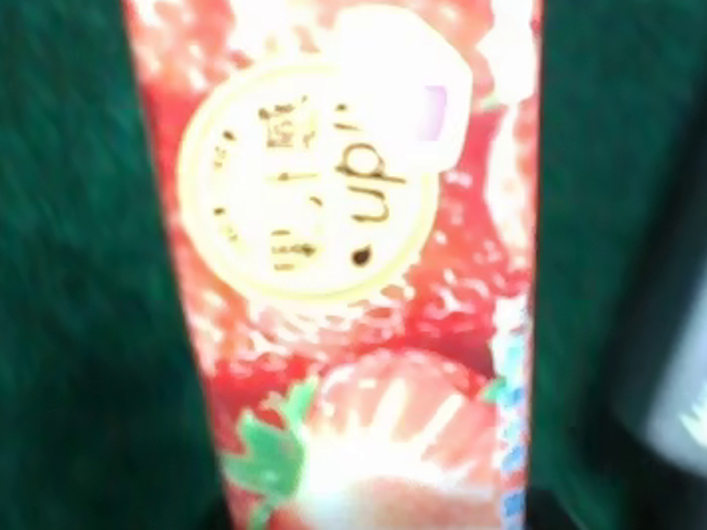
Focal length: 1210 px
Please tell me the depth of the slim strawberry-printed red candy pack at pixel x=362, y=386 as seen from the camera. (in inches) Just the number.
3.3

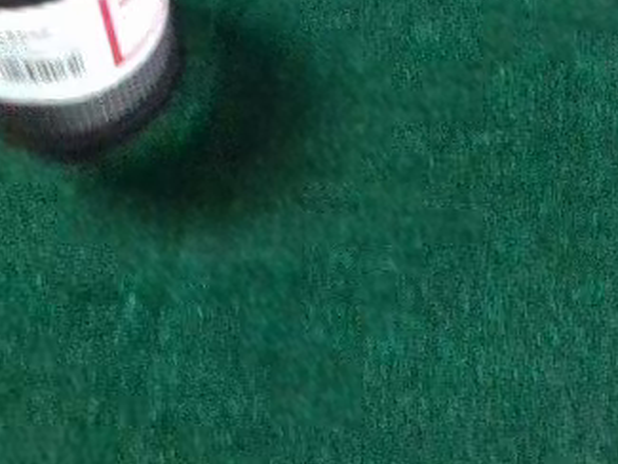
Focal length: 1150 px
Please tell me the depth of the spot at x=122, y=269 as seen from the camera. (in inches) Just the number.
15.3

